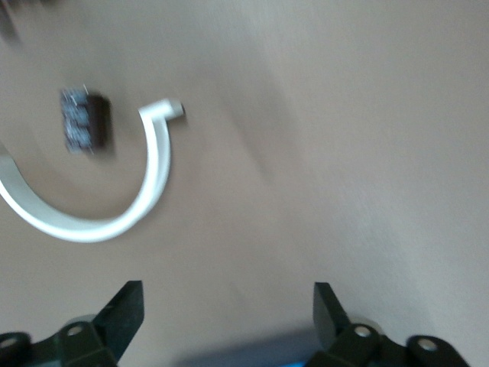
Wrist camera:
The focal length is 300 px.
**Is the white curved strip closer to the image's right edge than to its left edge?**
no

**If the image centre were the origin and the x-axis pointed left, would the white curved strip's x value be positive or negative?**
positive

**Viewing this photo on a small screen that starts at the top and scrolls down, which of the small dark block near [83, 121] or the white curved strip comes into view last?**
the white curved strip

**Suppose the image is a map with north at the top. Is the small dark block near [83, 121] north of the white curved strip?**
yes

